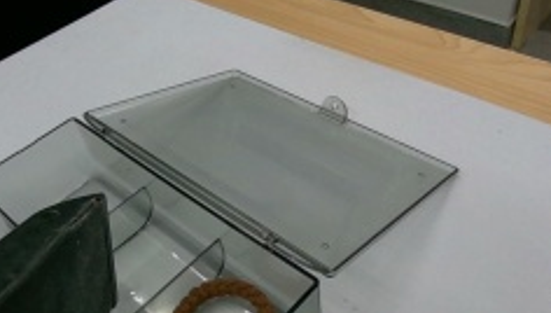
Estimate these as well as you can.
sensor-to-surface at [279, 251] distance: 0.21m
which farther the surface at [136, 152] or the surface at [31, 75]: the surface at [31, 75]
measured depth of the surface at [269, 276]: 0.22m
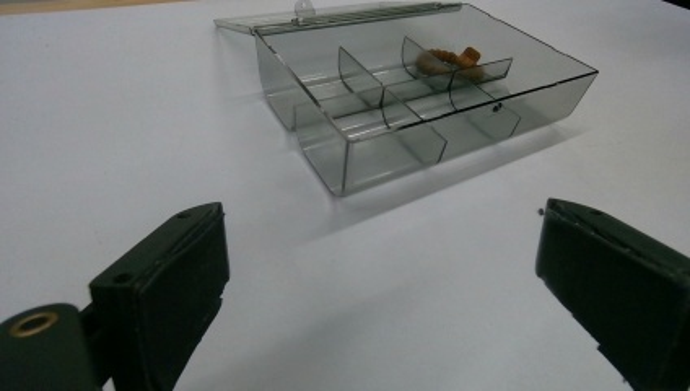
sensor-to-surface at [471, 245] distance: 0.18m
which farther the surface at [370, 329] or the surface at [116, 98]: the surface at [116, 98]
measured depth of the surface at [49, 136]: 0.20m
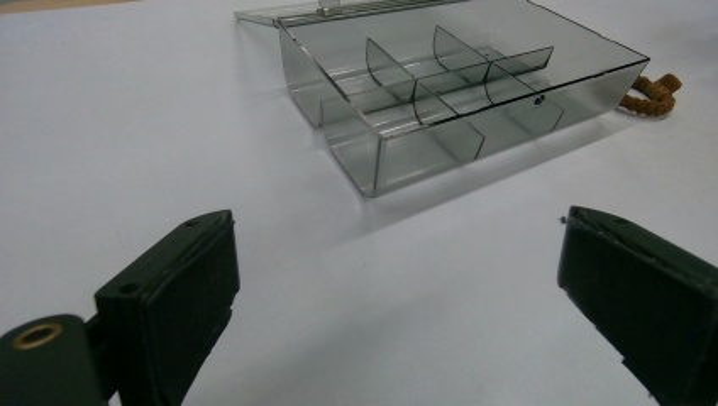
sensor-to-surface at [480, 256] distance: 0.17m
which farther the surface at [442, 352] or the surface at [600, 122]: the surface at [600, 122]
measured depth of the surface at [456, 158]: 0.19m
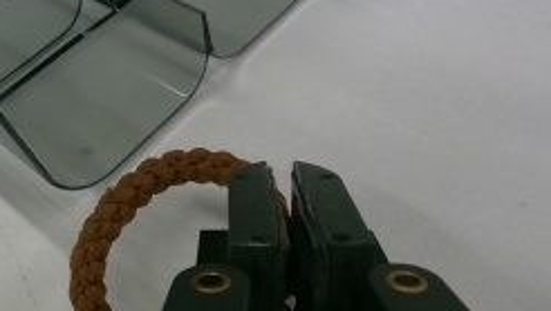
sensor-to-surface at [339, 171] distance: 0.13m
which farther the surface at [92, 300] or the surface at [426, 233]: the surface at [426, 233]
measured depth of the surface at [404, 164]: 0.13m
